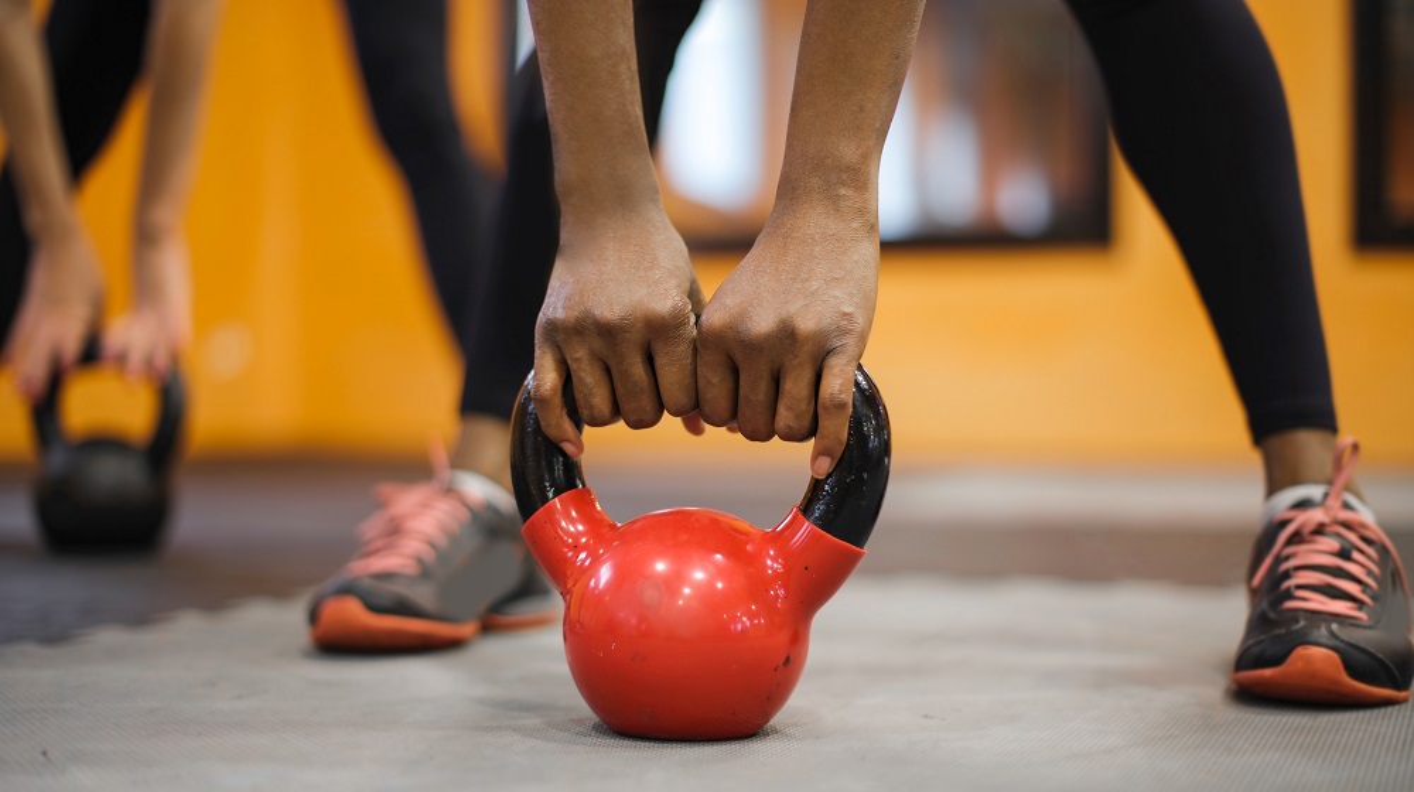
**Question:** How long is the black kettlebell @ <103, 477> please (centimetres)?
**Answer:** 20.5 cm

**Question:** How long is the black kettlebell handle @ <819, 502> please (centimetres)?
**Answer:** 21.5 cm

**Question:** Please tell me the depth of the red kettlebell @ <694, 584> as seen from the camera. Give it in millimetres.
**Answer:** 1080 mm

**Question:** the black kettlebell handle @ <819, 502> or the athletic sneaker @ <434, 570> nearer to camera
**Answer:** the black kettlebell handle

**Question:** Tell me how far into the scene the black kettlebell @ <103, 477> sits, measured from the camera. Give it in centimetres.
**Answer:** 191.0 cm

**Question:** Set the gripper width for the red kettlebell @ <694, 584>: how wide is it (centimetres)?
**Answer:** 17.3 cm

